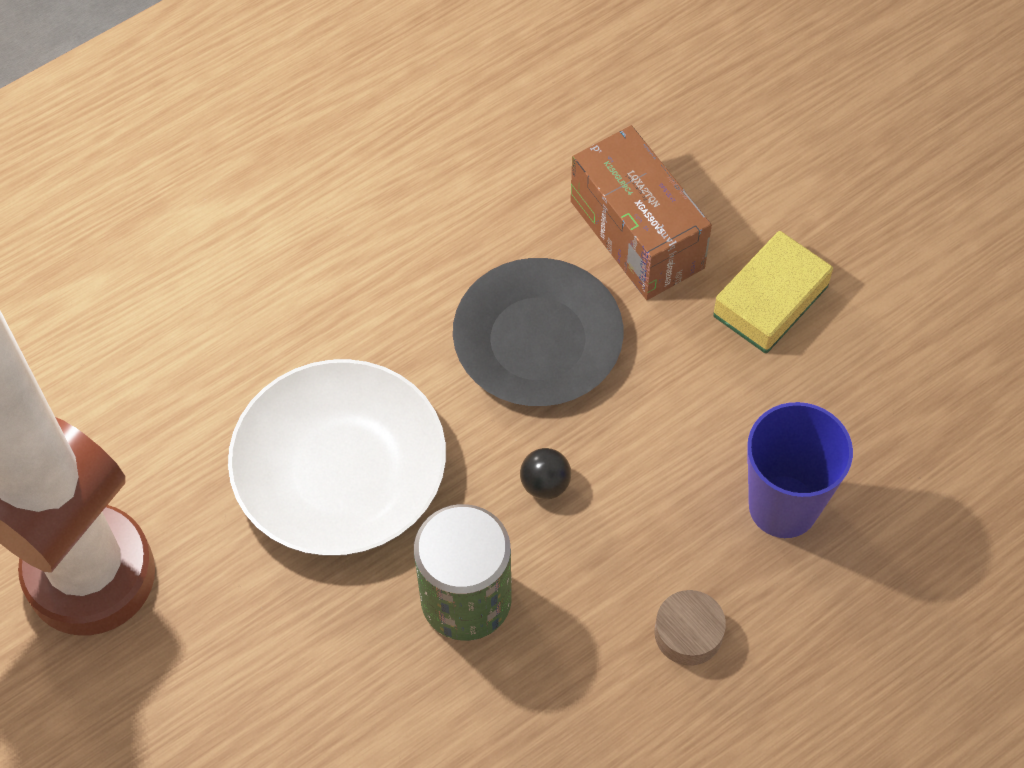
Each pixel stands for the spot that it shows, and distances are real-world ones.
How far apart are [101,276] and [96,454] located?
0.339m

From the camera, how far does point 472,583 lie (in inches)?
55.66

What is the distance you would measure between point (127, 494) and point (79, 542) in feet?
0.522

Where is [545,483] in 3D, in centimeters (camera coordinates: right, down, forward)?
(2.7, 8.1, 153.4)

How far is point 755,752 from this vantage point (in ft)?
4.801

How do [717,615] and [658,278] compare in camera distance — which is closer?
[717,615]

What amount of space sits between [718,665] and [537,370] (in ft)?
0.992

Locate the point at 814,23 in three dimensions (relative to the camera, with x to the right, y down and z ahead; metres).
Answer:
(0.291, -0.346, 1.801)

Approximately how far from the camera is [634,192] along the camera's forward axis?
1.623 metres

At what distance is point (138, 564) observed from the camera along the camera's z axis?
1504 millimetres

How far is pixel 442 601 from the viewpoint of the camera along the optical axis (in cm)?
143.7

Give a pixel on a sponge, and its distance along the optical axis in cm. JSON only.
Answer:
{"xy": [772, 291], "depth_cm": 162.2}

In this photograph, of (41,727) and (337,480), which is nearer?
(41,727)

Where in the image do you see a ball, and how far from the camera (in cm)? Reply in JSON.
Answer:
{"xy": [545, 473], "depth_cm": 153.3}

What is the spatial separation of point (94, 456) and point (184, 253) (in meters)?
0.355

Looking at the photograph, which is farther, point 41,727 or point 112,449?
point 112,449

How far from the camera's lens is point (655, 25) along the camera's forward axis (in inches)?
70.92

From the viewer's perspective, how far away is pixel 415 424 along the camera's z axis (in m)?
1.581

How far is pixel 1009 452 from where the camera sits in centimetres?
158.4
